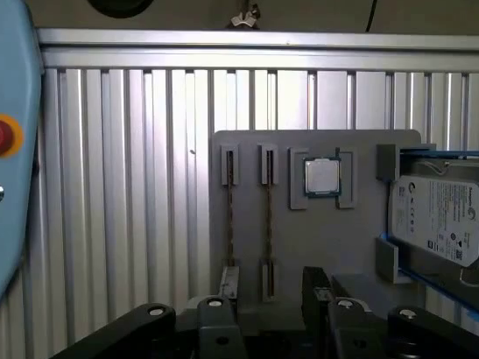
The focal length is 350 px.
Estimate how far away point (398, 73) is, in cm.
34.3
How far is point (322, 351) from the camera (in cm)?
11.0
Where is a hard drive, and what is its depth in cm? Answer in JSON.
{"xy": [455, 209], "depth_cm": 24.4}
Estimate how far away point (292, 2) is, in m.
1.135
